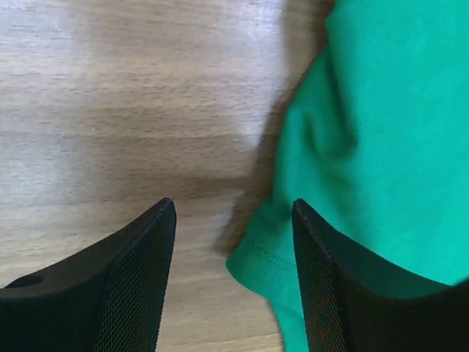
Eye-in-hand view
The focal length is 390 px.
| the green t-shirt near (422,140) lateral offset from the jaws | 8.2 centimetres right |
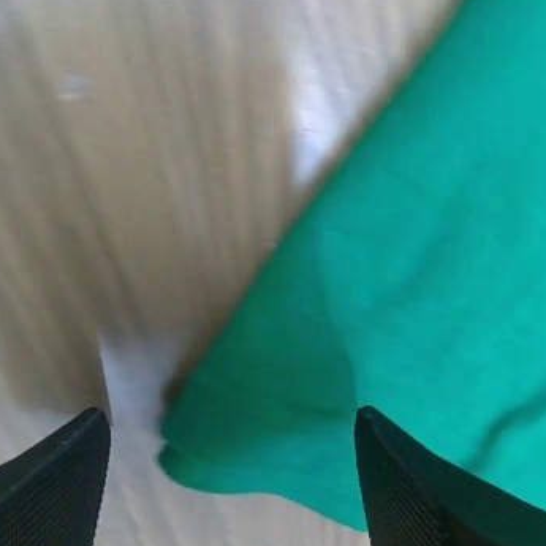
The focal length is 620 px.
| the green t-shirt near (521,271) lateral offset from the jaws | 7.3 centimetres right |
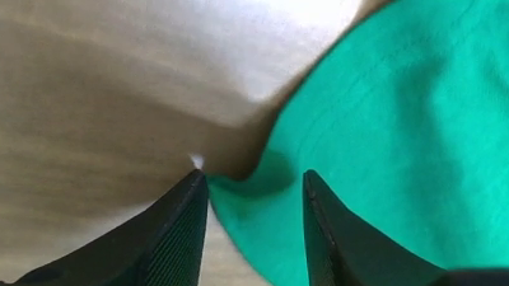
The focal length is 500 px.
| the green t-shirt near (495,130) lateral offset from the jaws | 8.7 centimetres right |
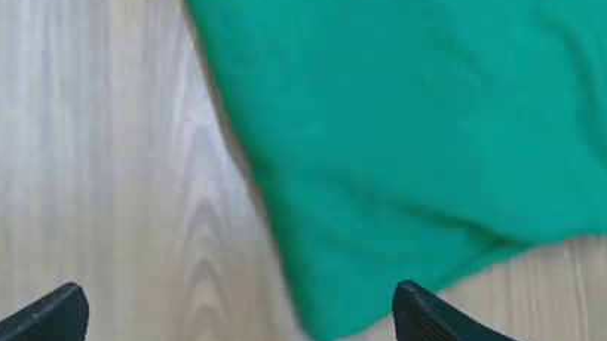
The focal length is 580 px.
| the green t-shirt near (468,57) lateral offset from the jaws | 11.1 centimetres right |
